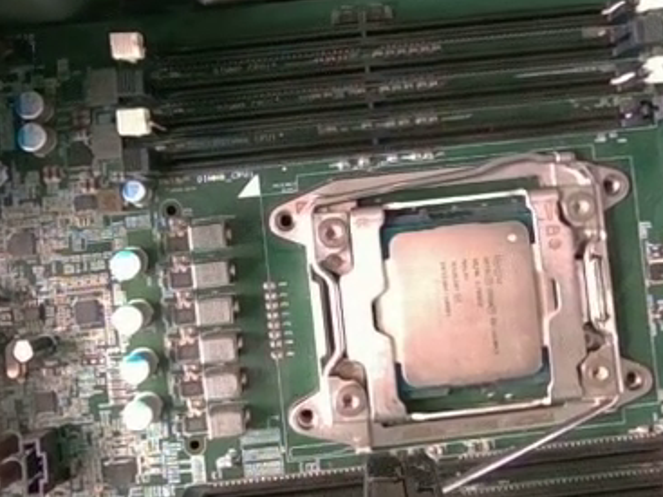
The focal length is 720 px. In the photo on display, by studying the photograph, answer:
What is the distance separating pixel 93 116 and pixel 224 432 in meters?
0.097

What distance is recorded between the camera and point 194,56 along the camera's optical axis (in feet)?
0.654

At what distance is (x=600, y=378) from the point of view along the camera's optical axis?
0.652 ft

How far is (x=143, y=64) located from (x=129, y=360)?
8.0 centimetres

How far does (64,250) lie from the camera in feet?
0.673

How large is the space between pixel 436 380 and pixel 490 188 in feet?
0.181

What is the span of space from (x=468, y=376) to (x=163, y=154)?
0.104 meters

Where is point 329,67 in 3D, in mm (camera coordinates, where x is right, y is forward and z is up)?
(0, 198, 51)

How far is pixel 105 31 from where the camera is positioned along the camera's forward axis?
20.4 centimetres

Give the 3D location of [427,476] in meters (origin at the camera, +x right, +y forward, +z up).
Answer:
(0.019, 0.146, -0.045)

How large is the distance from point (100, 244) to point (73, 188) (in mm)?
18

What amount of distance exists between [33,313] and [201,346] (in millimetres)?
50

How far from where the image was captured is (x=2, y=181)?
204 mm

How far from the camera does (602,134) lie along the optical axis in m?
0.202

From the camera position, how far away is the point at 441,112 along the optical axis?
0.201 metres

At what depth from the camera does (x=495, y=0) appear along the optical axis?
201mm

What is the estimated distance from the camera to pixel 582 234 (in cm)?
20.0

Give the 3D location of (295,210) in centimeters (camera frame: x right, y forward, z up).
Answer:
(-1.0, 20.2, 1.1)
